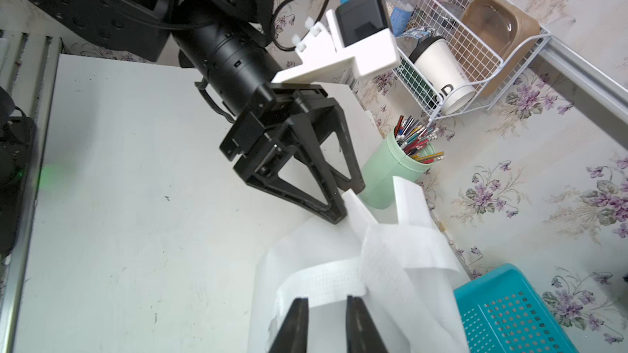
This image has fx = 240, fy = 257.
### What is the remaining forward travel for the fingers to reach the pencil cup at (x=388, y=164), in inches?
14.8

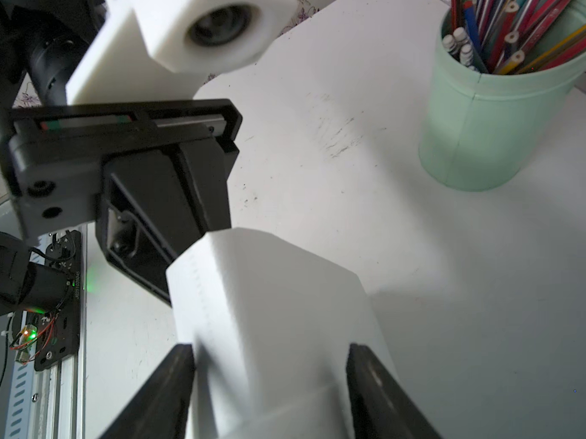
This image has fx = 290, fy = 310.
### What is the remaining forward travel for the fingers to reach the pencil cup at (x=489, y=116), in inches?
6.8

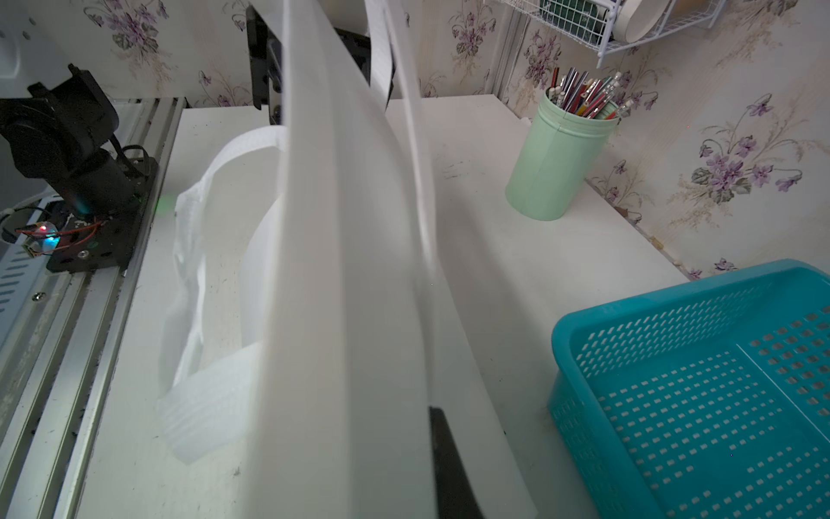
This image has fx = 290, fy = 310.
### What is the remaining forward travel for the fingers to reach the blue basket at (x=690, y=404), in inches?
6.0

